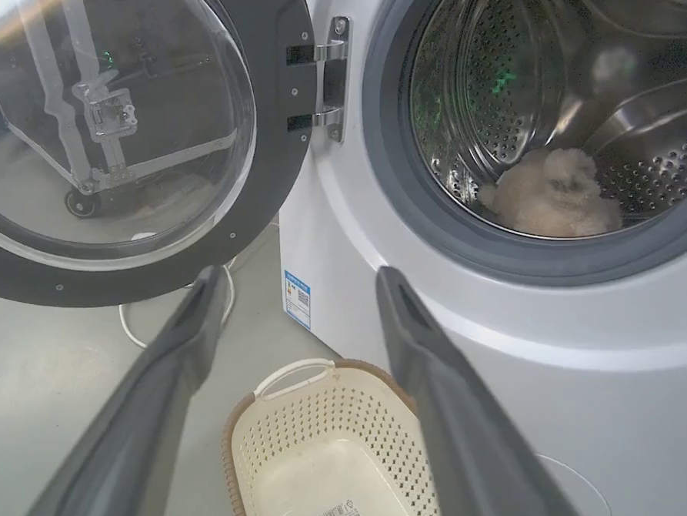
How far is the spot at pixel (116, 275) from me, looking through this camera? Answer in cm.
41.7
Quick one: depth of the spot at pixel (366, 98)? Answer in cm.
44.4
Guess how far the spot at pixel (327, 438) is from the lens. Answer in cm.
58.1
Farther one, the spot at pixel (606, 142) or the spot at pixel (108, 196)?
spot at pixel (606, 142)
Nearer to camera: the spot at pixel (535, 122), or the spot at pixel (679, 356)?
spot at pixel (679, 356)
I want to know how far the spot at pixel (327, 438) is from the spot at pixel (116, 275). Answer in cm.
39.1
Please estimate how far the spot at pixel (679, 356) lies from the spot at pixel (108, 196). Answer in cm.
52.1
